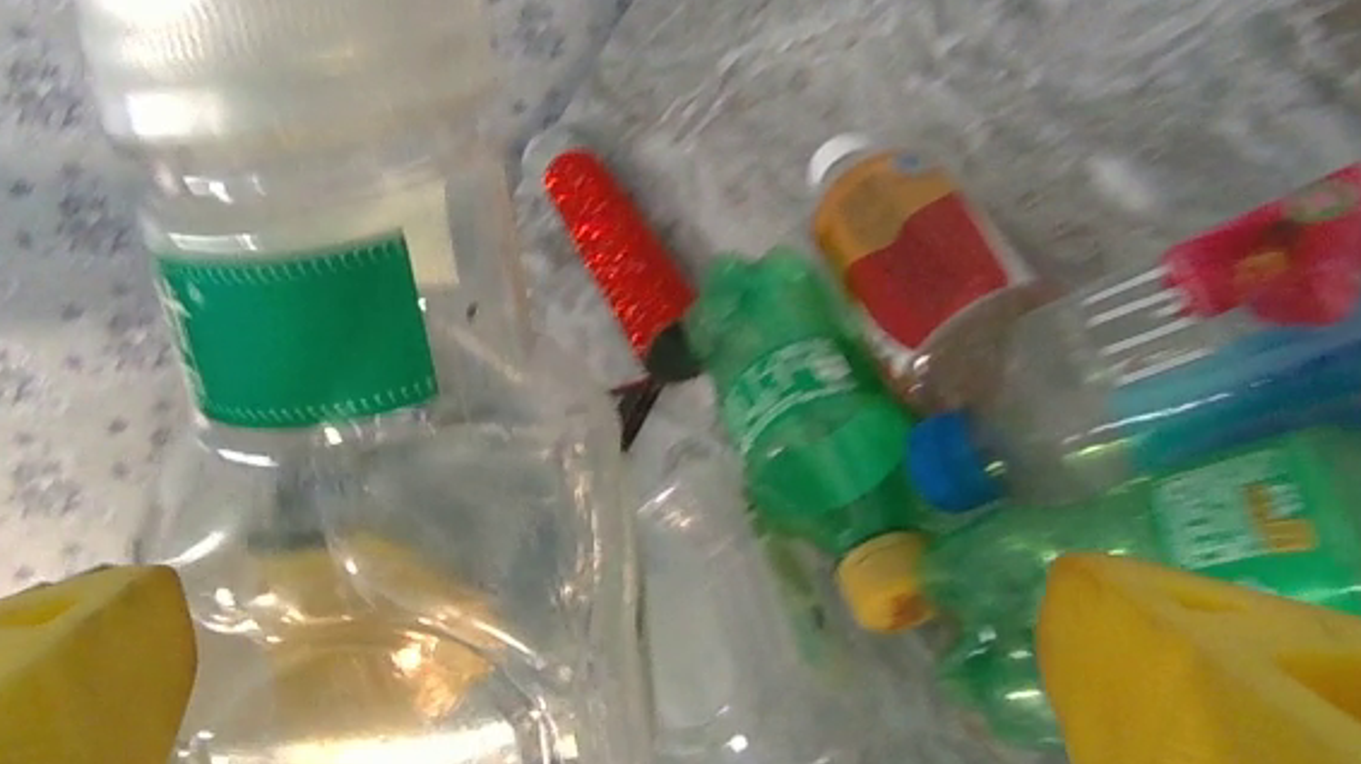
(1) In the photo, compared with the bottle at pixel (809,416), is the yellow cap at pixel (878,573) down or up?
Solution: down
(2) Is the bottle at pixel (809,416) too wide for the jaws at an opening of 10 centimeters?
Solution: No.
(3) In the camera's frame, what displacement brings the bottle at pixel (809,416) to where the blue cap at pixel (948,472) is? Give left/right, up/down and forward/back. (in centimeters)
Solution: right 4, down 1, back 3
